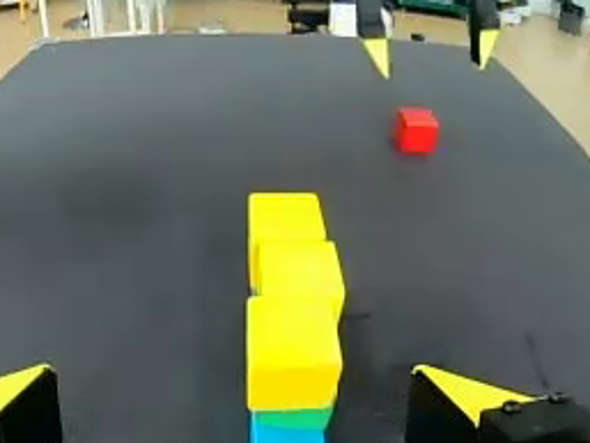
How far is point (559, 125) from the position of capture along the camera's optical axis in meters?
0.502

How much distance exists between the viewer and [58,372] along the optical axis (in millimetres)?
228

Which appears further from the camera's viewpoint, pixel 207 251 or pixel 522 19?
pixel 522 19

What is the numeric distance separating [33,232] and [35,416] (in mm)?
260

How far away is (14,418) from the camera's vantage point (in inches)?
3.07

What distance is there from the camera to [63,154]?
391 mm

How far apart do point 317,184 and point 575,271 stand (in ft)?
0.690

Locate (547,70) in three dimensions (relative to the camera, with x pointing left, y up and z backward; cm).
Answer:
(-175.2, 101.1, -289.6)

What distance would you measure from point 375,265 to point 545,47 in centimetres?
382.8

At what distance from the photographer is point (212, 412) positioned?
8.77 inches

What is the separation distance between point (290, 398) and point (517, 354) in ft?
0.544

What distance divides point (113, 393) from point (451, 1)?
420.6 centimetres

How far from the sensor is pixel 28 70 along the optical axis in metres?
0.541

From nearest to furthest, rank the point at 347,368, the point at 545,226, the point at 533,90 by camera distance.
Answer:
the point at 347,368
the point at 545,226
the point at 533,90

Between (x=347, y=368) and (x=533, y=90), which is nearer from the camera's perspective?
(x=347, y=368)

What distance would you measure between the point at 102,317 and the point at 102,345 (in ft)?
0.067

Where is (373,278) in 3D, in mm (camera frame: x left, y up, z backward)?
(-49, -36, -302)

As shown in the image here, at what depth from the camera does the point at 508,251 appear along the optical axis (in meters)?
0.329

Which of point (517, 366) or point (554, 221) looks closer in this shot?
point (517, 366)

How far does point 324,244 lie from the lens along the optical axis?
19.3 centimetres

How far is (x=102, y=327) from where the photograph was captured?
0.841ft

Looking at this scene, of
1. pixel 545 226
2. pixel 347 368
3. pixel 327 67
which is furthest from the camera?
pixel 327 67

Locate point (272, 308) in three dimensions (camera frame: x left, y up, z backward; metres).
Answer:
(0.008, -0.030, -0.166)
